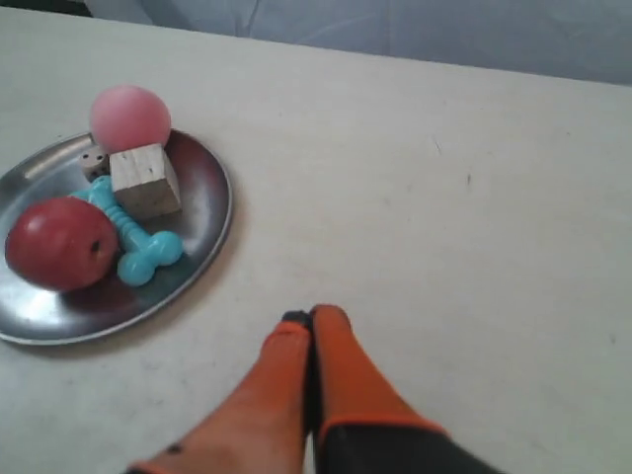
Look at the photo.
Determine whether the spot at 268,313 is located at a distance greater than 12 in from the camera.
Yes.
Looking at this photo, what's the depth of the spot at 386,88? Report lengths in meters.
The spot at 386,88 sits about 0.592 m away.
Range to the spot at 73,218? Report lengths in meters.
I'd estimate 0.406 m.
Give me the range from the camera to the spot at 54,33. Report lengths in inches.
I'd say 29.4 in.
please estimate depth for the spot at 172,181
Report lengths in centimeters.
About 48.8 cm from the camera.
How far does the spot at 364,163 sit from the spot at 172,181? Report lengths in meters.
Around 0.199 m.
